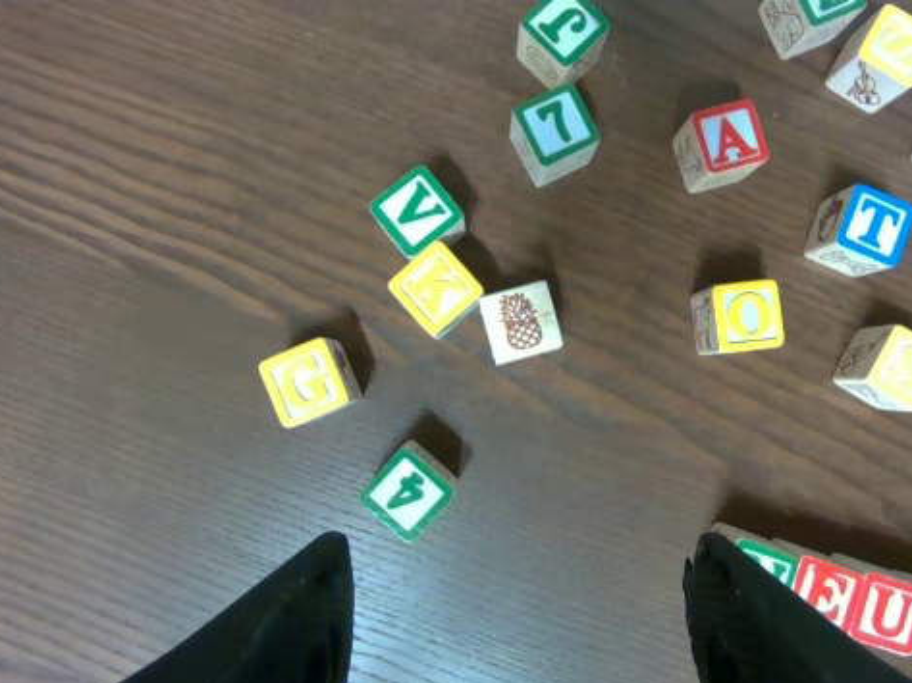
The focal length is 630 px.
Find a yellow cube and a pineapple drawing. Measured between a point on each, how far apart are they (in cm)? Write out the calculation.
Yellow cube: at (436, 288), depth ≈ 26.7 cm
Pineapple drawing: at (521, 325), depth ≈ 26.7 cm
Gap across the image ≈ 3.9 cm
Depth gap = 26.7 - 26.7 = 0.0 cm
Distance = √(gap across the image² + depth gap²) = √(3.9² + 0.0²) = 3.9 cm
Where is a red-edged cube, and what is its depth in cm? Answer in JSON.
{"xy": [893, 601], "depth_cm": 27.1}
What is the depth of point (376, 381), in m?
0.29
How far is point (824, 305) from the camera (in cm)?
30.6
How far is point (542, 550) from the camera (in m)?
0.29
